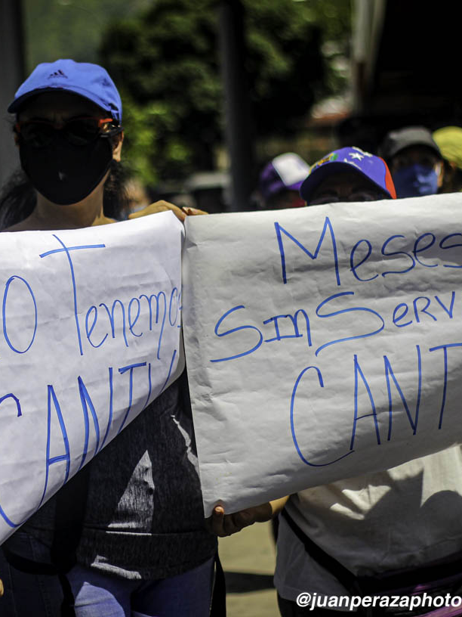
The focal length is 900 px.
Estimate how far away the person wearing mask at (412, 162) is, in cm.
412.9
